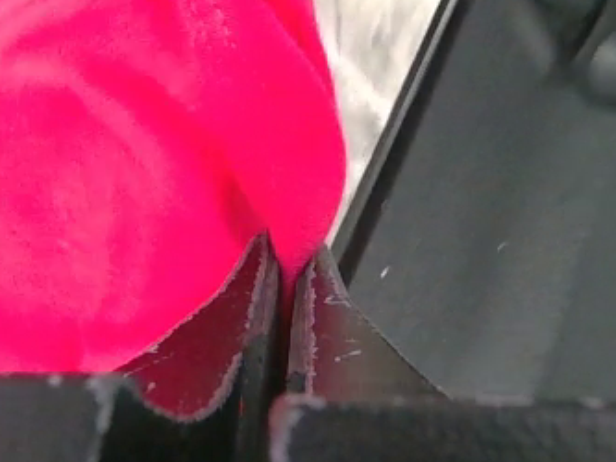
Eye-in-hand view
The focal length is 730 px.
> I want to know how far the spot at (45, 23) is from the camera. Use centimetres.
17.0 cm
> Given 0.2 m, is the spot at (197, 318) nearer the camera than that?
yes
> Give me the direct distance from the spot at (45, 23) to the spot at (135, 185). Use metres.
0.044 m
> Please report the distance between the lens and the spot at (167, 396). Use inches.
2.9 in
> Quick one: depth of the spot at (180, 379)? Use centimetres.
8.0 cm
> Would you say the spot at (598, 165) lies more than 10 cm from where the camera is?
yes
